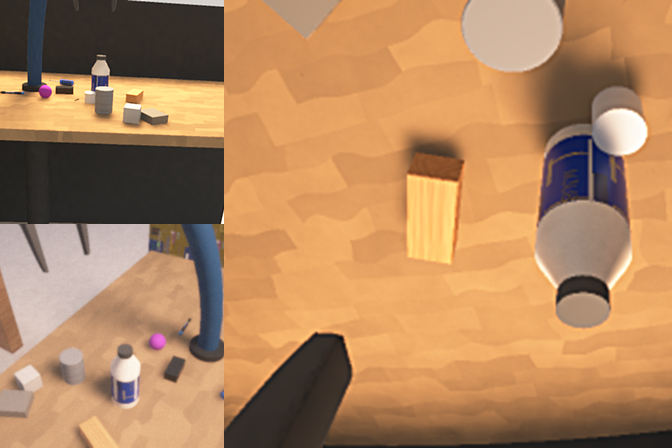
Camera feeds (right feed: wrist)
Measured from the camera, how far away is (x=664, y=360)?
1.762 ft

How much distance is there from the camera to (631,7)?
0.313 metres

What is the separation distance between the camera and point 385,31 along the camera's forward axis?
1.178 feet

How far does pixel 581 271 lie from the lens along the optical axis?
11.42 inches

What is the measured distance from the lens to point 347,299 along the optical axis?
55.8 cm

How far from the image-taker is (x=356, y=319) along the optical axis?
0.576 metres

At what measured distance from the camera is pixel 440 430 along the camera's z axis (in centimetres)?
71.6

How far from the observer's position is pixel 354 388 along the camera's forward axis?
67.7 cm

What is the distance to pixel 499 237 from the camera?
462 mm

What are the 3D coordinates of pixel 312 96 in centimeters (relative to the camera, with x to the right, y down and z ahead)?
(-10.5, -9.5, 40.4)
